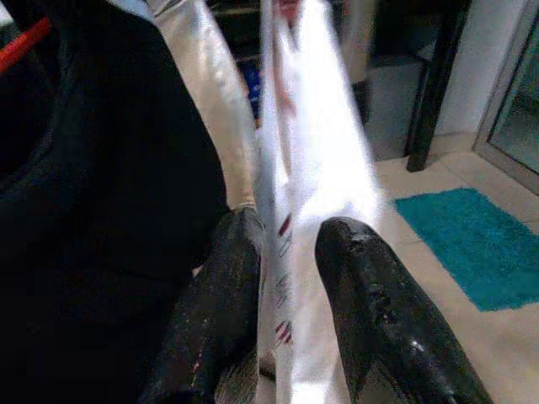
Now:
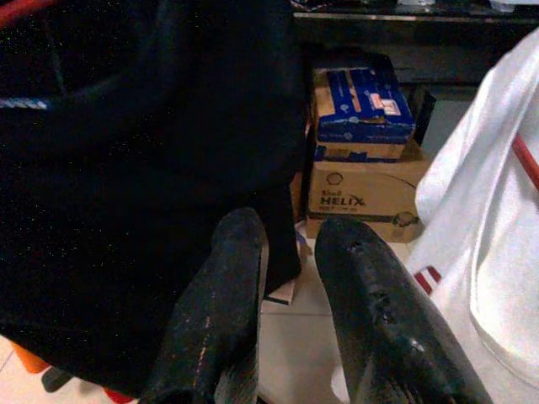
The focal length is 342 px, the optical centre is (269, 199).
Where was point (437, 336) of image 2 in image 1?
on the gripper
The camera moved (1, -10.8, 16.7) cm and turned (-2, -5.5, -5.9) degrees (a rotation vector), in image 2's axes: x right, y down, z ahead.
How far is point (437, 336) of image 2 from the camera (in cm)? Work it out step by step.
Same point in image 1: it moves with the camera, so can't triangulate
Depth ≈ 5.6 cm
